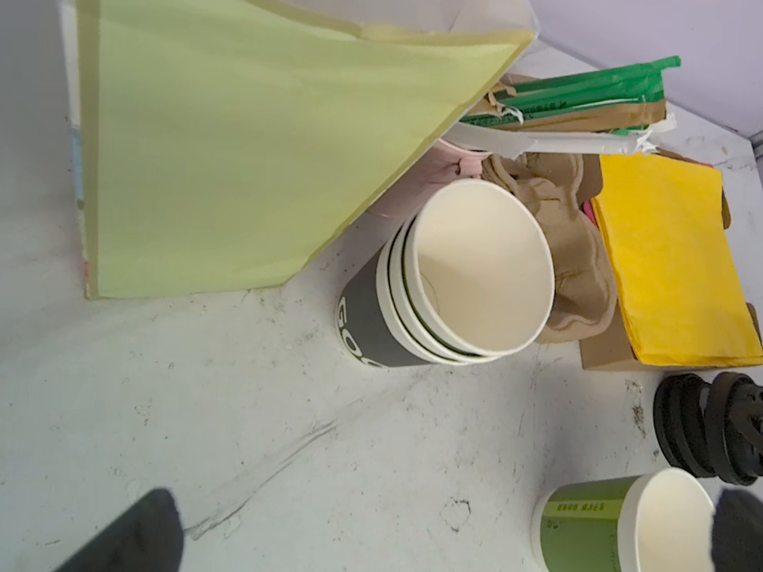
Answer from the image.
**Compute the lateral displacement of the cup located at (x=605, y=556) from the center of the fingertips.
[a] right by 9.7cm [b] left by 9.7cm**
a

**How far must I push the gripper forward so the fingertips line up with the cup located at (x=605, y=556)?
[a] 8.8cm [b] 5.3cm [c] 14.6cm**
c

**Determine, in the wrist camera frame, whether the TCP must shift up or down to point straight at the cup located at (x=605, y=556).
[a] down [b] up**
a

